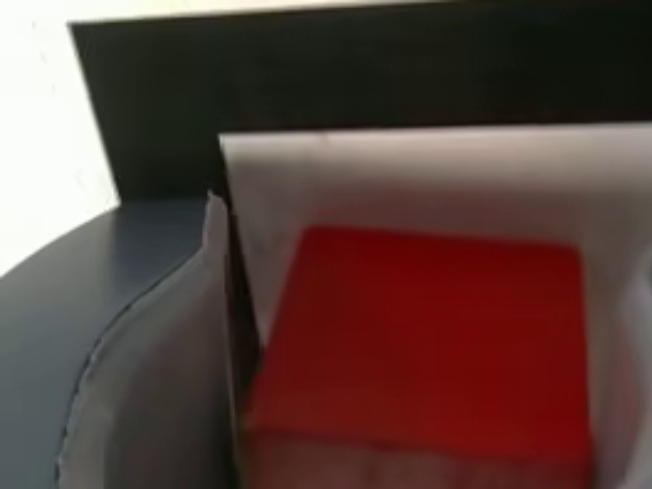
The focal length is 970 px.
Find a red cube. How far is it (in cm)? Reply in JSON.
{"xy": [416, 428], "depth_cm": 11.1}
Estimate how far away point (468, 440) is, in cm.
10.9
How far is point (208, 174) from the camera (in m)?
0.142
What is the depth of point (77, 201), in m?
0.151
